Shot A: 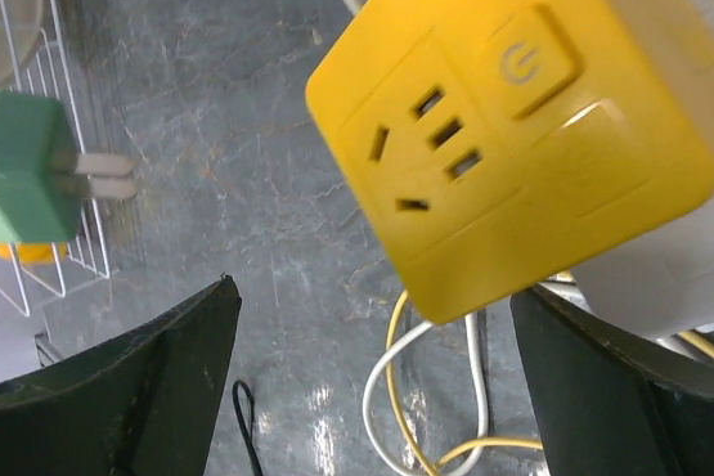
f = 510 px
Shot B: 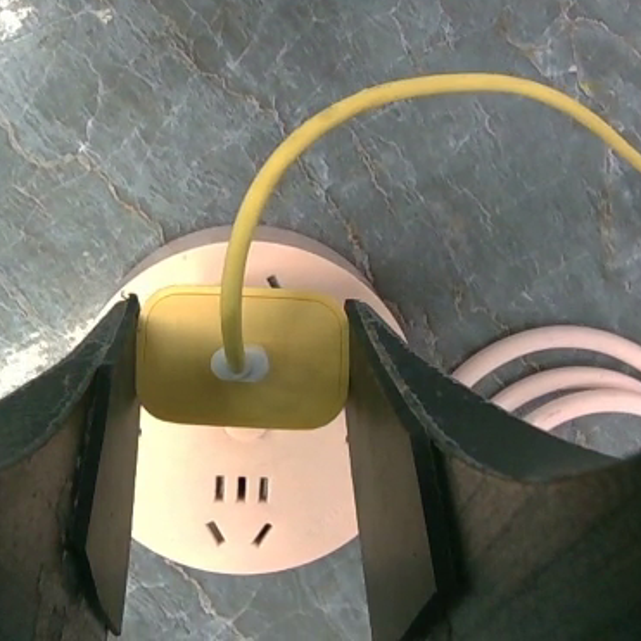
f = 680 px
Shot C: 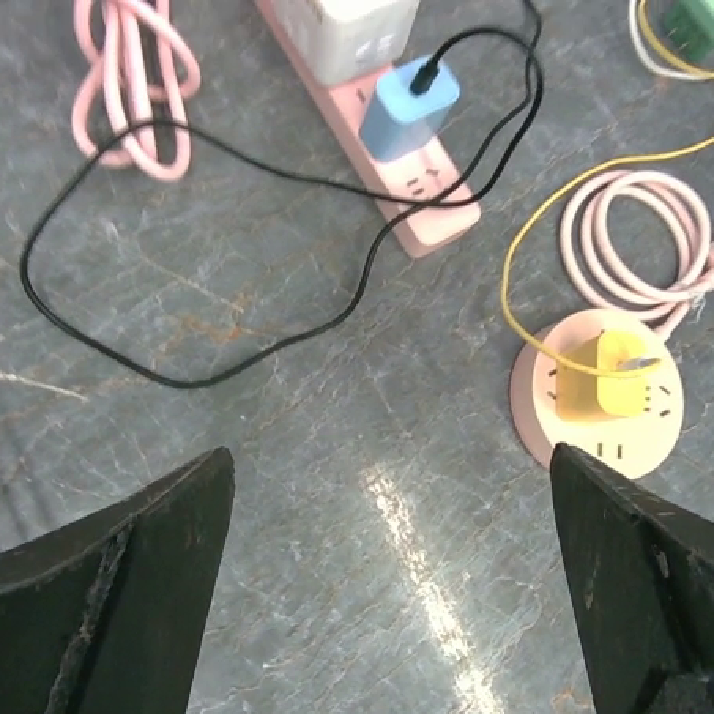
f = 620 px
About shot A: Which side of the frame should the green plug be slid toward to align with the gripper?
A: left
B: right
B
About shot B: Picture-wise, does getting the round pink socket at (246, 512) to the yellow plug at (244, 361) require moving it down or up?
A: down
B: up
B
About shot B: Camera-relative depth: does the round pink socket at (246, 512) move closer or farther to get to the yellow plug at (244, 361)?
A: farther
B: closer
B
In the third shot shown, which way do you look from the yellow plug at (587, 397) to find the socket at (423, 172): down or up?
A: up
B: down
A
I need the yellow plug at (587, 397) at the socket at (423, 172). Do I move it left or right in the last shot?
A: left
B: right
A
